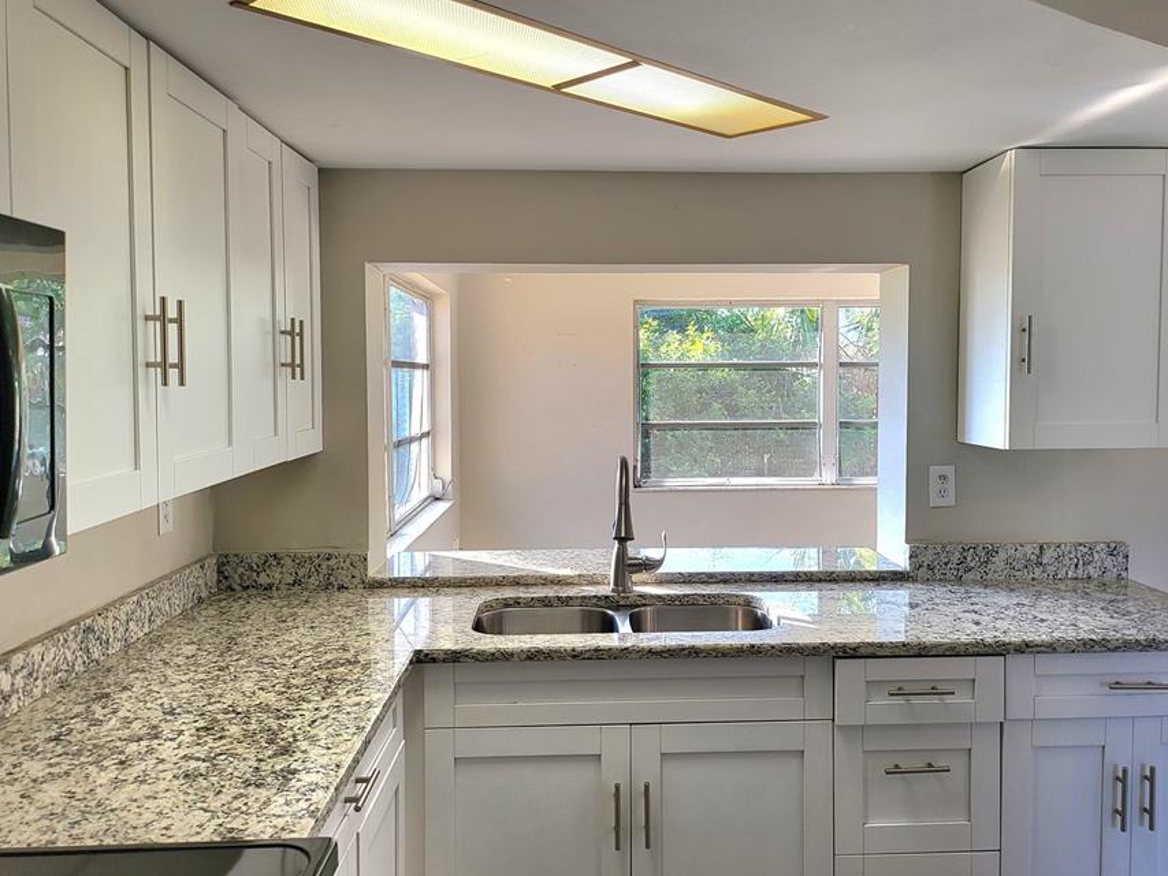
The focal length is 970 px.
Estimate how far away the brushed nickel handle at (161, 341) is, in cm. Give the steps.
Edge pixels: (161, 296), (162, 385)
Real size ≈ 14.4 cm
Apparent size = sqrt((162 - 161)^2 + (385 - 296)^2) = 89 px
Depth = focal length * real size / apparent size = 970 * 14.4 / 89 = 156.9 cm
